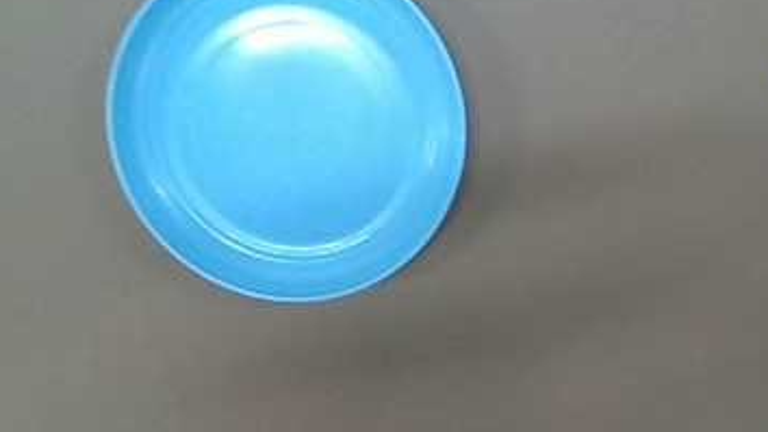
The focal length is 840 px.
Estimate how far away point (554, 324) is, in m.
0.531
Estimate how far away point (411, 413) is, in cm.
54.6
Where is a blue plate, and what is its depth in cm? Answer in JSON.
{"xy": [289, 111], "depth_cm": 47.9}
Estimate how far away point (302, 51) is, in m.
0.469
